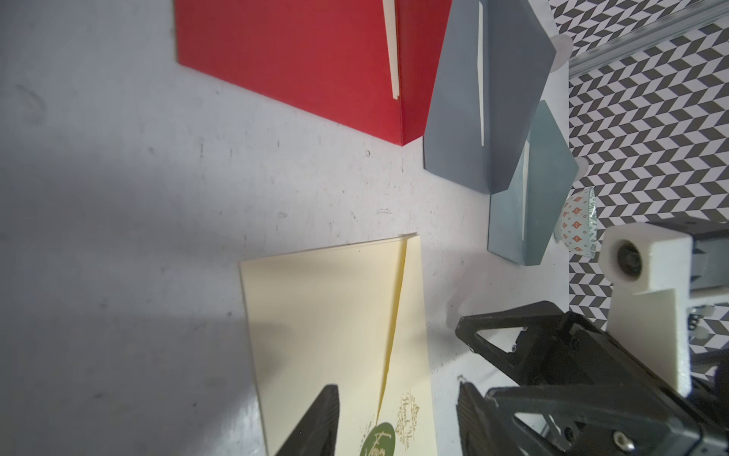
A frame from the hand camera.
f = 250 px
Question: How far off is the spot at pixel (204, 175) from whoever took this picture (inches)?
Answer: ~3.6 in

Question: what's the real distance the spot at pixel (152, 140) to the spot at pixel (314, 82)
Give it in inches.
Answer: ~2.8 in

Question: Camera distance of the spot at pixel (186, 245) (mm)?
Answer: ~87 mm

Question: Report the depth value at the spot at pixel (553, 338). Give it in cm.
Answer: ~19.7 cm

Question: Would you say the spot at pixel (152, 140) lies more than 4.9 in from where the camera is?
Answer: no

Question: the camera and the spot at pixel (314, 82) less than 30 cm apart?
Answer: yes

